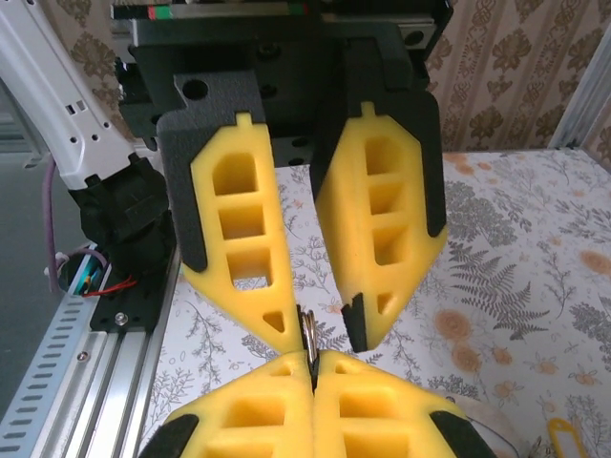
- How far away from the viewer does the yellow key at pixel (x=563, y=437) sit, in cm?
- The depth is 33.2 cm.
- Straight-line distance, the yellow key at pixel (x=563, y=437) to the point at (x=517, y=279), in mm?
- About 187 mm apart.
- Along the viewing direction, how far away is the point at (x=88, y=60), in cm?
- I'd say 59.7 cm.
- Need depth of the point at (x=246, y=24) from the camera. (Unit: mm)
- 98 mm, roughly.
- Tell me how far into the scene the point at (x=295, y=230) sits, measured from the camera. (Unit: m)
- Maybe 0.530 m.
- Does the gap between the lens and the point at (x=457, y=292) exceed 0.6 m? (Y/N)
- N.
